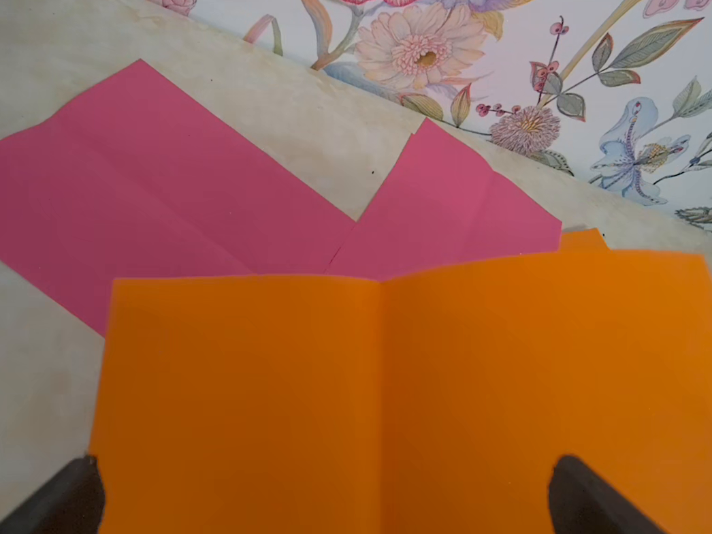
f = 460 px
the creased pink sheet at (131,186) side relative to gripper (left/right) ... left
the creased pink sheet at (131,186) depth value ... 0.361 m
